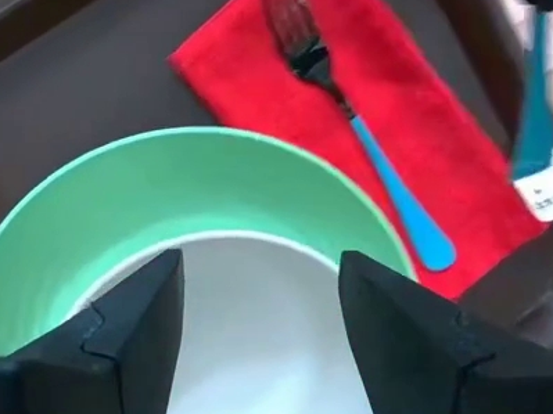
1. lateral offset of the red cloth napkin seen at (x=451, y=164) from the gripper fingers?
12.6 centimeters right
2. How far from the tips of my gripper is the blue handle seen at (x=435, y=249)?
20.8 centimeters
3. Measure the gap from the fingertips to the white bowl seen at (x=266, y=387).
19.3 centimeters
4. Report the distance the red cloth napkin lies ahead of the fingertips along the gripper's heading.
16.8 centimeters
